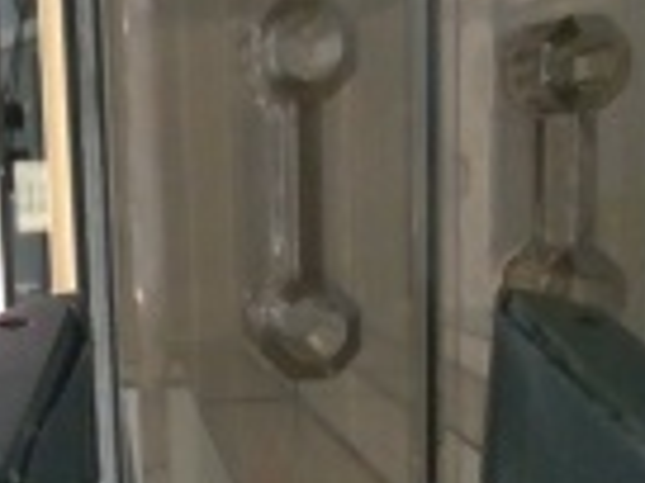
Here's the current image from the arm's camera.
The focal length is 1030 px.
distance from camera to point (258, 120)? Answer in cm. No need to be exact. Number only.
10
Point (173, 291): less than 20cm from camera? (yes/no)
yes
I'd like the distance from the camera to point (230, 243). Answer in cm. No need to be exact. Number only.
10
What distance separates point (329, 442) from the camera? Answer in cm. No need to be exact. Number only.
10
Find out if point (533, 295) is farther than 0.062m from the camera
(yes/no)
yes
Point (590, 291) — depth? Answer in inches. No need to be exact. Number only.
4
